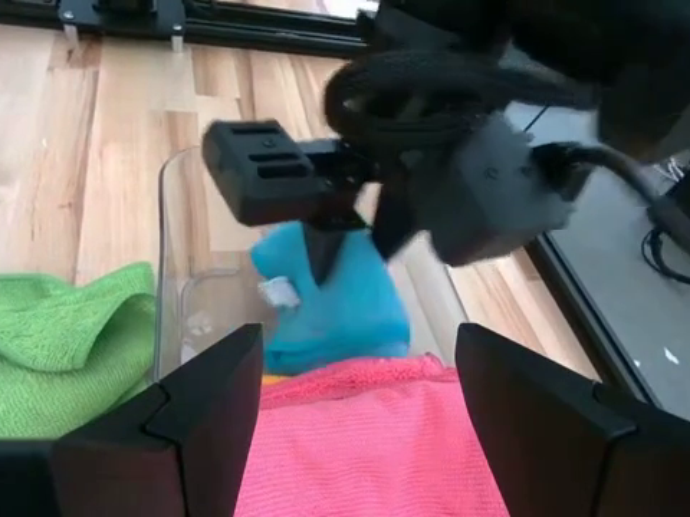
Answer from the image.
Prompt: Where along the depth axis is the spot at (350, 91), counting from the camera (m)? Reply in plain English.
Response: I'd say 0.197 metres.

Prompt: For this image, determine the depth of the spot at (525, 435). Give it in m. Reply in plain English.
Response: Depth: 0.079 metres.

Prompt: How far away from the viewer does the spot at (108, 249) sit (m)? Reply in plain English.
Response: Roughly 0.334 metres.

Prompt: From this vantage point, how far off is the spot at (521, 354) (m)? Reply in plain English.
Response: I'd estimate 0.088 metres.

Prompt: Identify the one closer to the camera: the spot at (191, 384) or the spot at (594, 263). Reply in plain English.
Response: The nearer one is the spot at (191, 384).

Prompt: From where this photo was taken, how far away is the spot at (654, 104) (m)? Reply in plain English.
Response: About 0.139 metres from the camera.

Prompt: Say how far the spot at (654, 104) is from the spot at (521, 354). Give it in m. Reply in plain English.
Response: Approximately 0.099 metres.

